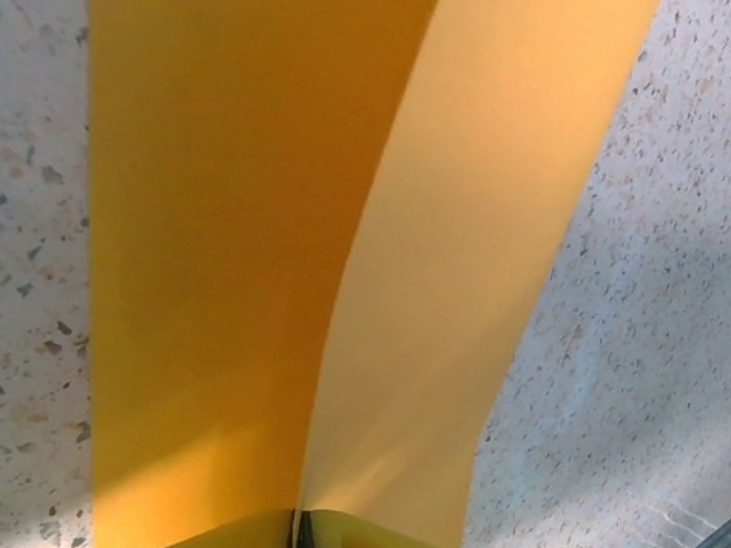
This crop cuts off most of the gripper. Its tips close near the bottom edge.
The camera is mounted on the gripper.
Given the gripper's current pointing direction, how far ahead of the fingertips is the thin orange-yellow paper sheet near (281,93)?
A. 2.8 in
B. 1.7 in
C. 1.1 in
C. 1.1 in
